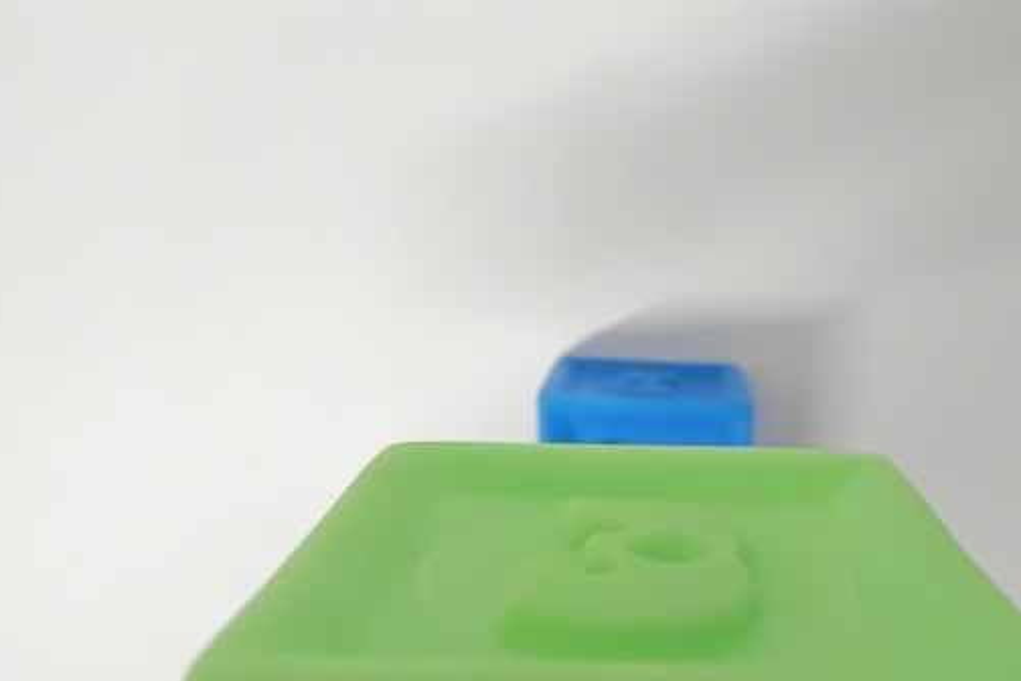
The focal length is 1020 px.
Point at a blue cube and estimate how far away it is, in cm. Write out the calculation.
Location: (596, 400)
Edge pixels: (539, 398), (752, 404)
Span in the image = √((752 - 539)² + (404 - 398)²) = 213 px
True span ≈ 5.3 cm
Depth = focal length · true span / span in the image = 1020 · 5.3 / 213 = 25.4 cm
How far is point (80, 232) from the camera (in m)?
0.292
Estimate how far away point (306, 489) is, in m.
0.312
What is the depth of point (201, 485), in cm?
31.2
